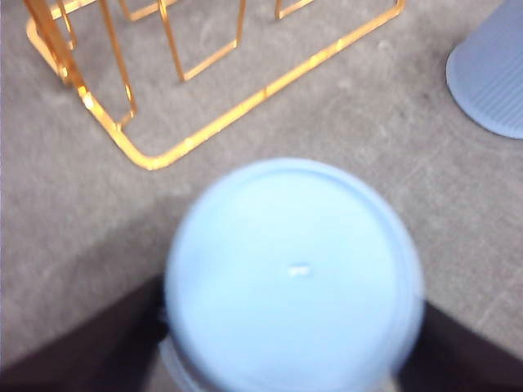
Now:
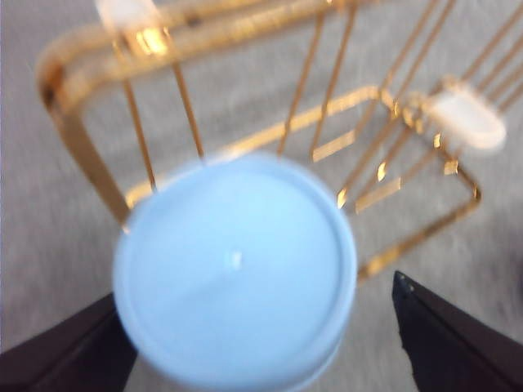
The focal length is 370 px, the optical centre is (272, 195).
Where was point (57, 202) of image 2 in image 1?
out of view
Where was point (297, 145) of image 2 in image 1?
out of view
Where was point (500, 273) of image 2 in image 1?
[424, 66]
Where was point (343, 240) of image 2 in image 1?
moved
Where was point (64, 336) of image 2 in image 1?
on the gripper
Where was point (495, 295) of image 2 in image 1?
[420, 84]
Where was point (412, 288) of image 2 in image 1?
on the gripper
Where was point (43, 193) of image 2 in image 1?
out of view
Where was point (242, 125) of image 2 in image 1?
out of view
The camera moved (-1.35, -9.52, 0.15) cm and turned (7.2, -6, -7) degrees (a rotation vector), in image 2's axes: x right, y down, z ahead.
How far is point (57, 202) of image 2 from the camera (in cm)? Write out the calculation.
Same point in image 1: out of view, so can't triangulate
Estimated depth ≈ 25.2 cm
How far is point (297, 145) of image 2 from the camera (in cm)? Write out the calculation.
Same point in image 1: out of view, so can't triangulate
Estimated depth ≈ 29.0 cm
